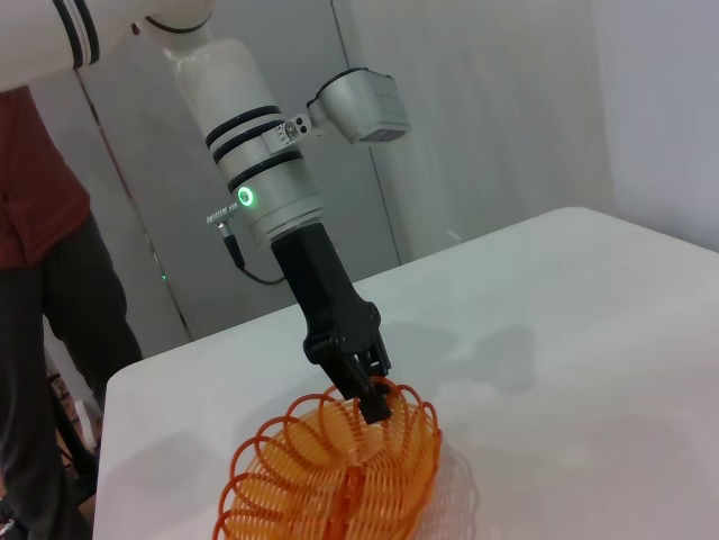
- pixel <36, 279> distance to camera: 1.2 m
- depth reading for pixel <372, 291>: 0.8 m
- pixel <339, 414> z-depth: 0.5 m
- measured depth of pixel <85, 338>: 1.4 m
